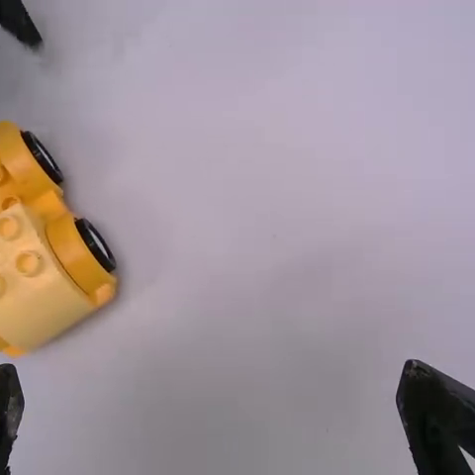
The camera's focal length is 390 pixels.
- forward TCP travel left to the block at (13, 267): 2.1 in.
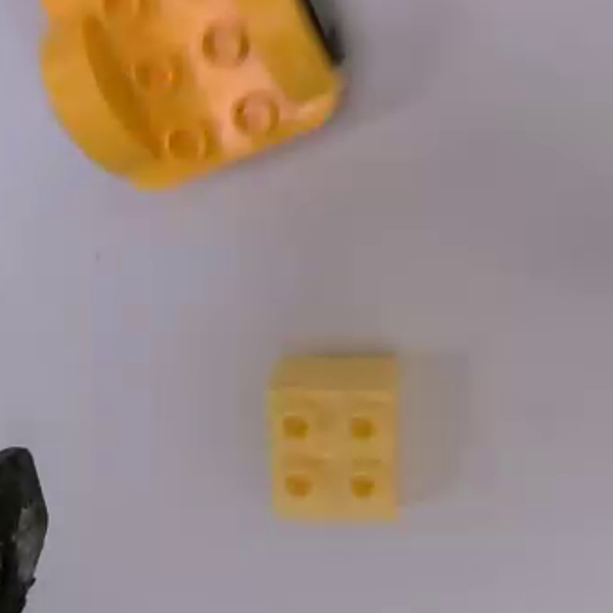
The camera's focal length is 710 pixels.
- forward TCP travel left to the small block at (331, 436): 2.3 in.
